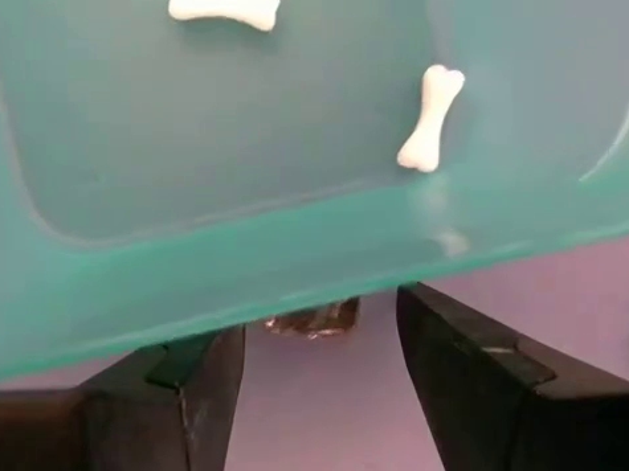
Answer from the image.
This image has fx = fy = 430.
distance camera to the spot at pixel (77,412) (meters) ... 0.034
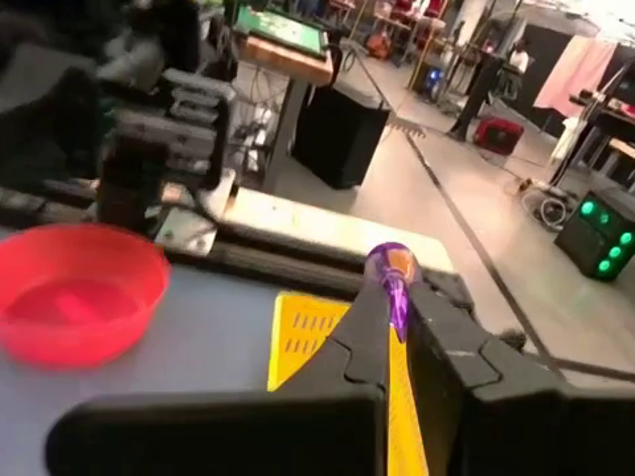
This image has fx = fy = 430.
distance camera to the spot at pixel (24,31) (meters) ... 0.204
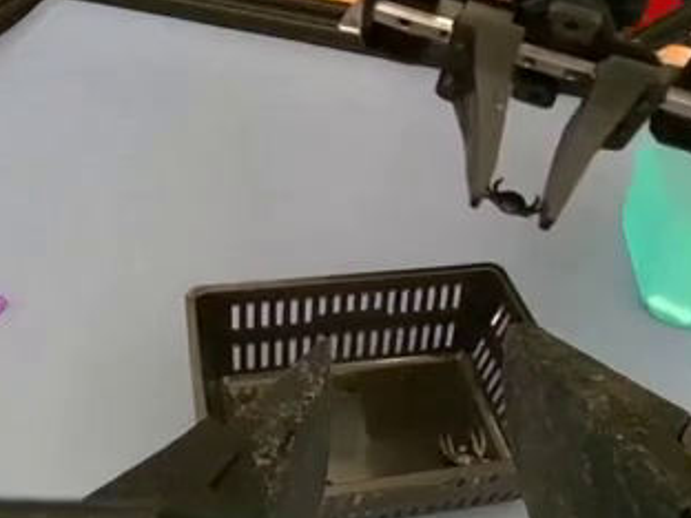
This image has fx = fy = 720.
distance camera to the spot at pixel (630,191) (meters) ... 0.475
